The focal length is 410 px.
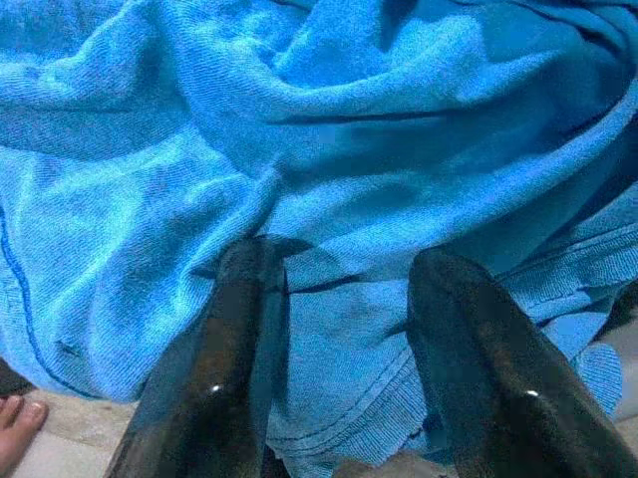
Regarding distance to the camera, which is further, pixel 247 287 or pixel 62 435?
pixel 62 435

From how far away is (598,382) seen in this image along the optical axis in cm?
10.0

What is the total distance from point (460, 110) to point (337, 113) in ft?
0.089

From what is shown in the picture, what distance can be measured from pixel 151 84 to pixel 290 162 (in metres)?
0.040

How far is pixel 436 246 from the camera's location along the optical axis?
99 mm

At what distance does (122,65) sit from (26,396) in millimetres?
735

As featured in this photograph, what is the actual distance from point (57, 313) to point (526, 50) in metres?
0.118

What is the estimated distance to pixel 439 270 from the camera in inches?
3.42

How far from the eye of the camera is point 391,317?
9.9 centimetres

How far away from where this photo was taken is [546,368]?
0.198ft

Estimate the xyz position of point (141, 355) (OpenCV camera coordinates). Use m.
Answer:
(-0.039, 0.025, 0.086)

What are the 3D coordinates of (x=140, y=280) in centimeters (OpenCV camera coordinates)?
(-4.2, 0.9, 9.4)

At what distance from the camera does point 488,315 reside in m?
0.069

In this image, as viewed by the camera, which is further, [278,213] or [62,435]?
[62,435]

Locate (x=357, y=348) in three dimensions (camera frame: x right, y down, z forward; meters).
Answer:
(0.009, 0.027, 0.101)

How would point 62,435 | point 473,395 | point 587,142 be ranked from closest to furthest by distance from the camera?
point 473,395 < point 587,142 < point 62,435

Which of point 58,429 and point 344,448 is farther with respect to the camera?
point 58,429

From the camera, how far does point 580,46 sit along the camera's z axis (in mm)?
83

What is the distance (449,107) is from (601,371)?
3.08 inches

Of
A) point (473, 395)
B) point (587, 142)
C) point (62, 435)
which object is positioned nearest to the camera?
point (473, 395)

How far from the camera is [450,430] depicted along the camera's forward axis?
75mm

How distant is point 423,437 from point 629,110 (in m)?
0.085

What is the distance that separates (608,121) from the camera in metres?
0.085
